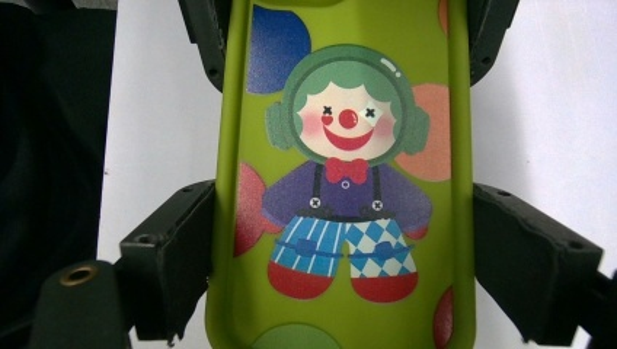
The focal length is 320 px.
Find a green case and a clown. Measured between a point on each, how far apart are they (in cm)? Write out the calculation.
Green case: pixel (344, 242), depth ≈ 7.9 cm
Clown: pixel (345, 115), depth ≈ 8.3 cm
Offset in the image plane ≈ 3.2 cm
Depth offset = 8.3 - 7.9 = 0.4 cm
Distance = √(offset in the image plane² + depth offset²) = √(3.2² + 0.4²) = 3.2 cm
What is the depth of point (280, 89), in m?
0.085
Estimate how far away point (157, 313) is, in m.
0.060
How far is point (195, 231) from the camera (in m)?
0.071
